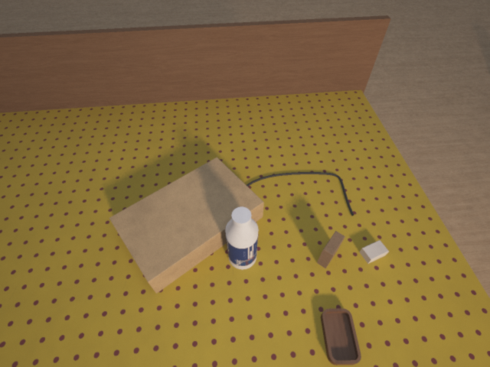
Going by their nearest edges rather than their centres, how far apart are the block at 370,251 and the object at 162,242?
0.20m
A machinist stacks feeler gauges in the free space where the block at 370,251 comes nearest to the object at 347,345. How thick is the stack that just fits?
0.11m
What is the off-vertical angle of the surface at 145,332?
90°
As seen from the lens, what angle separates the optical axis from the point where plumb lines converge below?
39°
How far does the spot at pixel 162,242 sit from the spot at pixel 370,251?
0.38m
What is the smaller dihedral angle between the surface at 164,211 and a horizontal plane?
0°
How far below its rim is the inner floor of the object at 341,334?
0.01m
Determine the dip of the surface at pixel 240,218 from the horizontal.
1°
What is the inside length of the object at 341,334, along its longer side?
0.07m
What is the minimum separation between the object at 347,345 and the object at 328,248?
0.07m
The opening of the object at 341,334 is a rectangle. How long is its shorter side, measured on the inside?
0.04m
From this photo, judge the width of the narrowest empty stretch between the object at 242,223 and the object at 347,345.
0.14m
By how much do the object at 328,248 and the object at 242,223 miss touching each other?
0.11m
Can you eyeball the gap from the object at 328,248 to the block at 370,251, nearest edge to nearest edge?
0.04m
